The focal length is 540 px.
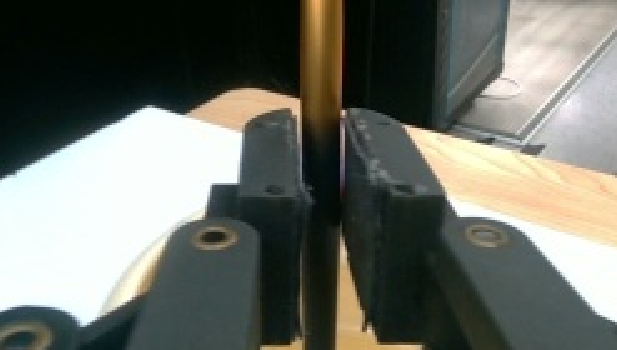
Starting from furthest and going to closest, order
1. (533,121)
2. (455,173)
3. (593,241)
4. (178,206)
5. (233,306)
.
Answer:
1. (533,121)
2. (455,173)
3. (178,206)
4. (593,241)
5. (233,306)

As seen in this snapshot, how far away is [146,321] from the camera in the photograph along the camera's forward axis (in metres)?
0.058

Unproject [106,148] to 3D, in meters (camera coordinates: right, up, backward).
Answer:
(-0.148, 0.019, -0.392)

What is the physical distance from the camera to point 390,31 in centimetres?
137.9

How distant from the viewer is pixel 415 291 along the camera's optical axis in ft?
0.276

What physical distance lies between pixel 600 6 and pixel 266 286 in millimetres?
3162

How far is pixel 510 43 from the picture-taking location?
2426mm

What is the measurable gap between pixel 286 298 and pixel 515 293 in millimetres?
34

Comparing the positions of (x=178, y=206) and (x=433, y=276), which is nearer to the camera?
(x=433, y=276)

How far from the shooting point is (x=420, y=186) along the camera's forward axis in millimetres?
81

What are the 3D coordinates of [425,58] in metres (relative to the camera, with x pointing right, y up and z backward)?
(0.300, 0.298, -1.408)

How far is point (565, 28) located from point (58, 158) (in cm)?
261.9

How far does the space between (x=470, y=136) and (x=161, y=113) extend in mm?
1474

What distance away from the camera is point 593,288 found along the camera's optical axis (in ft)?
0.788

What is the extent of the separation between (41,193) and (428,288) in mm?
327

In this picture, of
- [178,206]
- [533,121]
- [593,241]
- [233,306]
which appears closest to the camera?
[233,306]

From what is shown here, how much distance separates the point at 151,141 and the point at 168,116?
4.0 centimetres

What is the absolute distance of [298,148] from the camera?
9.7 centimetres

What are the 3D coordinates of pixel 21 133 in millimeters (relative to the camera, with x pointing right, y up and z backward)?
(-542, 78, -1001)

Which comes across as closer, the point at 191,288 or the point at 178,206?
the point at 191,288

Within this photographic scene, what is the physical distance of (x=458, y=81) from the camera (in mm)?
1674

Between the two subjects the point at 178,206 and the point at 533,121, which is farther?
the point at 533,121

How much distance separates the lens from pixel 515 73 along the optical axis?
2152mm
